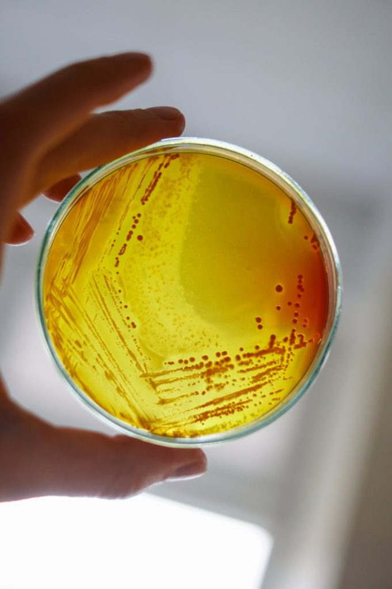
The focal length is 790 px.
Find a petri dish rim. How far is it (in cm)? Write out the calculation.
Location: (290, 191)
Opposite edges: (186, 137), (224, 441)
Apparent size = √((224 - 186)² + (441 - 137)²) = 306 px
Real size ≈ 9.3 cm
Depth = focal length · real size / apparent size = 790 · 9.3 / 306 = 24.0 cm
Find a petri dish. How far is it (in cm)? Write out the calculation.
Location: (187, 291)
Opposite edges: (149, 147), (227, 439)
Apparent size = √((227 - 149)² + (439 - 147)²) = 302 px
Real size ≈ 9.2 cm
Depth = focal length · real size / apparent size = 790 · 9.2 / 302 = 24.1 cm
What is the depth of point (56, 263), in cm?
24.0
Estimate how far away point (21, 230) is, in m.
0.264
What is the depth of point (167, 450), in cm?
24.9
